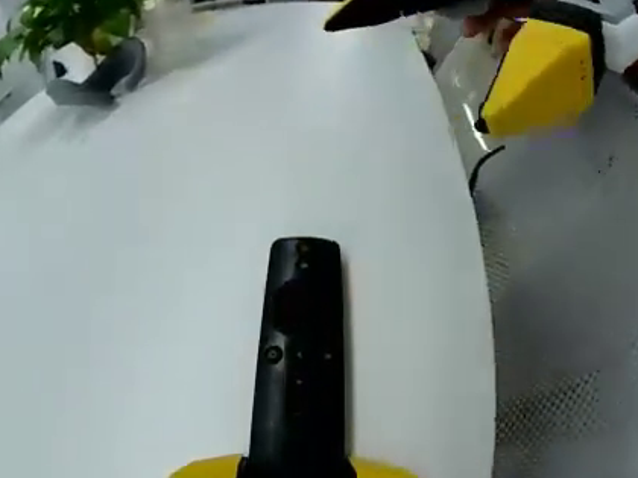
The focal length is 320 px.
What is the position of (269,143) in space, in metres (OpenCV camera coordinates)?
(-0.040, -0.082, 0.263)

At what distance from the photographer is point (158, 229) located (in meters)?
0.200

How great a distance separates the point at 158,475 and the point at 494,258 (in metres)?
0.227

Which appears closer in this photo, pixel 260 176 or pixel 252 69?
pixel 260 176

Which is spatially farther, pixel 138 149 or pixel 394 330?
pixel 138 149

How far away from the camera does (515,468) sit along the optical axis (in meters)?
0.102

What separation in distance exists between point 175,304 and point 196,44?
517mm

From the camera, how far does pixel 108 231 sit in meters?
0.202

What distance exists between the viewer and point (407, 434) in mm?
118

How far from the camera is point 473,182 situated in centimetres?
23.4

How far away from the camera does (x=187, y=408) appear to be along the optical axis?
124 millimetres

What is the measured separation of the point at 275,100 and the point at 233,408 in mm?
299

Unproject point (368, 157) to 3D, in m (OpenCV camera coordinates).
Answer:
(0.039, -0.066, 0.248)

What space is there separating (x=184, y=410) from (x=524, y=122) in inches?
6.78

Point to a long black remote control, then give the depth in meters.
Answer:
(300, 393), 0.108 meters

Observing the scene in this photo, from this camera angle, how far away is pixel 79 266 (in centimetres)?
18.1

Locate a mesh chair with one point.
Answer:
[619, 317]

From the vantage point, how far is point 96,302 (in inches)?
6.37

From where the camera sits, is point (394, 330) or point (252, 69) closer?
point (394, 330)

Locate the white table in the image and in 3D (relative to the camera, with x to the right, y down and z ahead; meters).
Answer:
[102, 272], at (-0.143, 0.016, 0.177)
